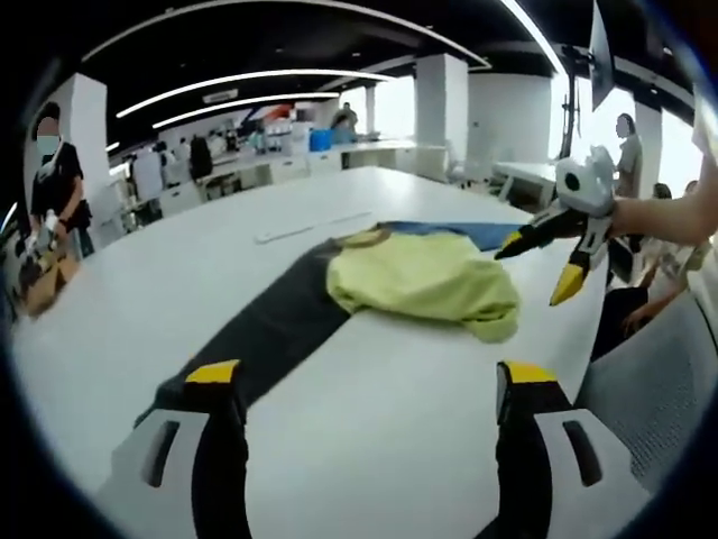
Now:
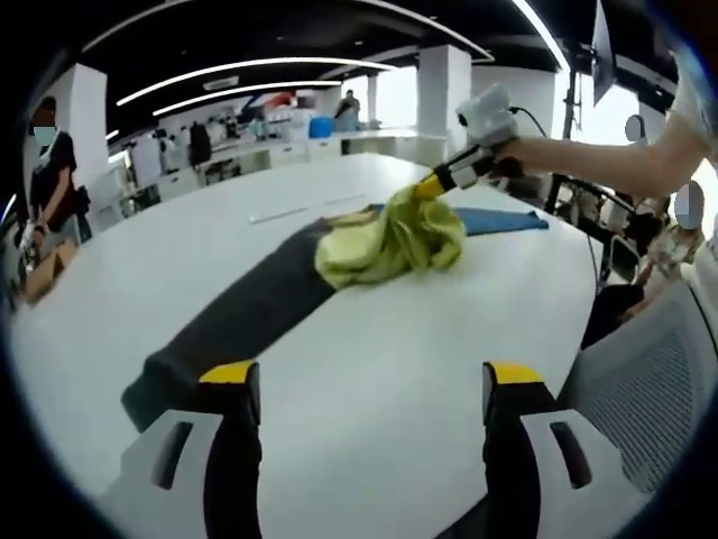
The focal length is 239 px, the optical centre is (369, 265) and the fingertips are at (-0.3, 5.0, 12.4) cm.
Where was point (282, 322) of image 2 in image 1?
[297, 349]
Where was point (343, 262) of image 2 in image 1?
[355, 284]
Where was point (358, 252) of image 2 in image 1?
[370, 274]
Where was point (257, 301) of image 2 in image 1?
[270, 326]
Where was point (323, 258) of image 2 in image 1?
[335, 281]
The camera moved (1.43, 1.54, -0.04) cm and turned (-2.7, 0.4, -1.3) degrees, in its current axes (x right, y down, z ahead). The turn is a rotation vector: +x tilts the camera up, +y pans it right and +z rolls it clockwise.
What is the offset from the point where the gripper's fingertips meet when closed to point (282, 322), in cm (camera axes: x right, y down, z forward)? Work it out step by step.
Match in image 1: (297, 349)
Lens distortion: small
Corrected for the turn = (297, 349) rotated by (2.7, -0.4, 1.3) degrees = (295, 335)
Parallax in x = 295 - 282 = 13 px
Pixels from centre = 295 - 369 = -74 px
Depth = (focal length × move right - pixels from centre × move ahead) / parallax = (239 × 1.43 - (-74) × (-0.04)) / 13 = (341.77 - 2.96) / 13 = 338.81 / 13 = 26.1 cm
Right of the camera ≈ -10.2 cm
Down from the camera ≈ 6.6 cm
From the fingertips = (right, down, depth) - fingertips = (-10.2, 6.6, 26.1) - (-0.3, 5.0, 12.4) = (-9.9, 1.6, 13.7) cm
Would closing now pinch that exact spot? no
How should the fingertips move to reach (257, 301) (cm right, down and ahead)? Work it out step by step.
Match in image 1: (270, 326)
Lens distortion: too large to triangulate
Depth ≈ 27.5 cm
Right of the camera ≈ -14.0 cm
Down from the camera ≈ 4.5 cm
From the fingertips = (right, down, depth) - fingertips = (-14.0, 4.5, 27.5) - (-0.3, 5.0, 12.4) = (-13.7, -0.5, 15.1) cm
Would closing now pinch that exact spot? no
